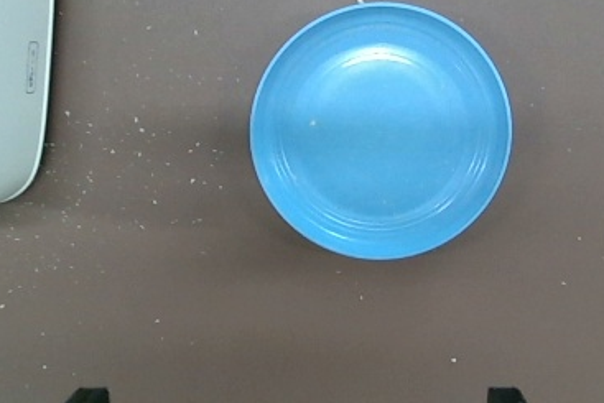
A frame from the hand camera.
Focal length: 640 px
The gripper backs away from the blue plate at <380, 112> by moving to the left.
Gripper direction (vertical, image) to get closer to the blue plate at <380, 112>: up.
